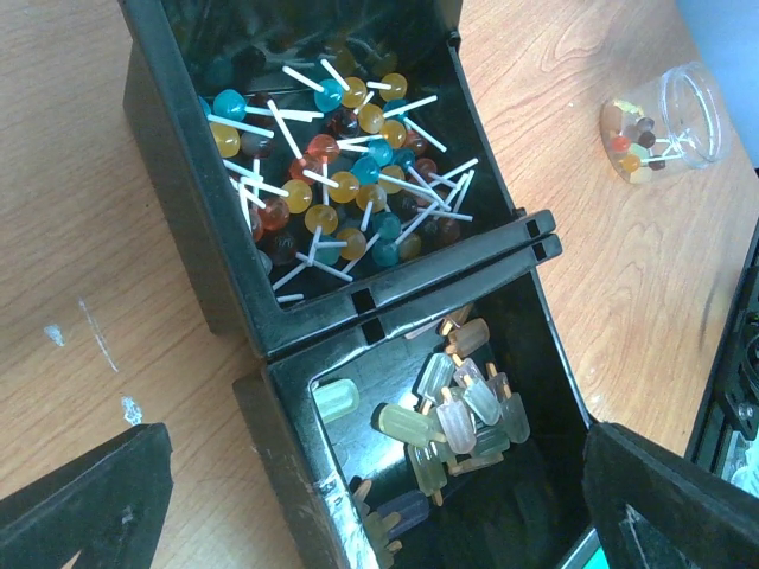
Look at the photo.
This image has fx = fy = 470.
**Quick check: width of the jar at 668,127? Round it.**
11 centimeters wide.

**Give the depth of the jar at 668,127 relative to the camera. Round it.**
The camera is 35 centimeters from the jar at 668,127.

